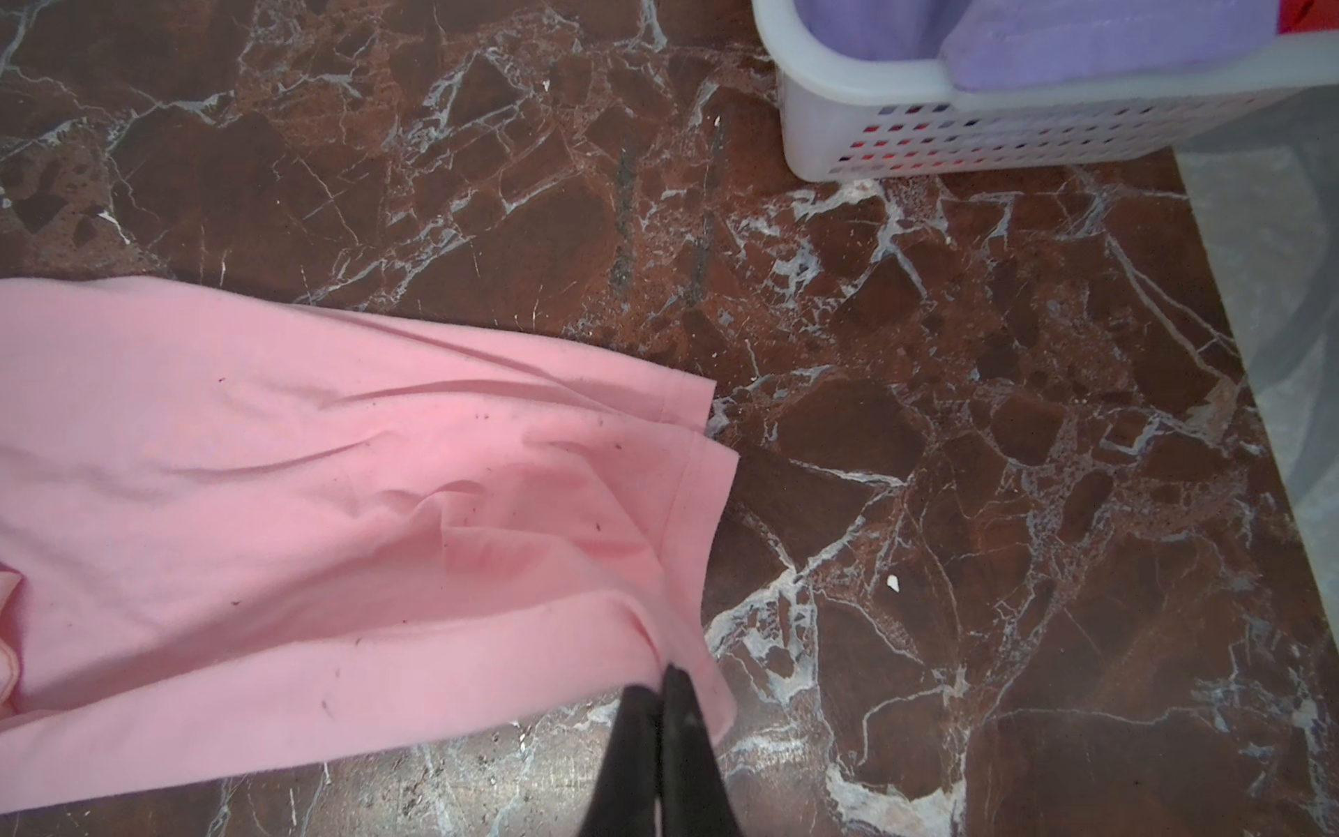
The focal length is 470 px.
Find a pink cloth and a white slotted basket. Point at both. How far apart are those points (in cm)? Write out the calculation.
Pink cloth: pixel (356, 533), depth ≈ 22.9 cm
White slotted basket: pixel (867, 134), depth ≈ 20.3 cm
Gap in the image plane ≈ 28.9 cm
Depth gap = 22.9 − 20.3 = 2.6 cm
Straight-line distance = √(gap in the image plane² + depth gap²) = √(28.9² + 2.6²) = 29.0 cm
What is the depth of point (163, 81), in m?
0.284
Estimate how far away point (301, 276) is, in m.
0.262
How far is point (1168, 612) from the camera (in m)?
0.225
